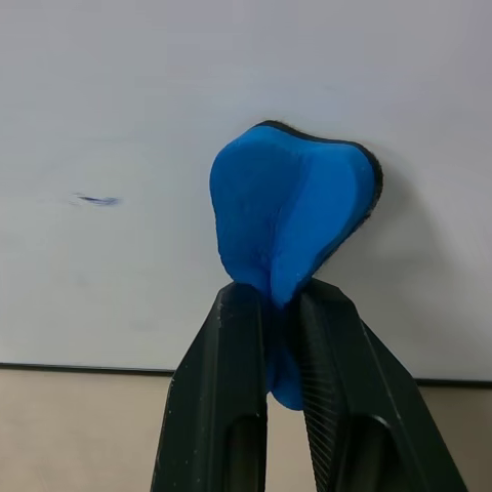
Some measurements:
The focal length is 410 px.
Could a parallel gripper set to 19 mm close around the eraser?
=> Nope
How far into the scene is the eraser, counting from the camera in mm? Number only.
=> 86
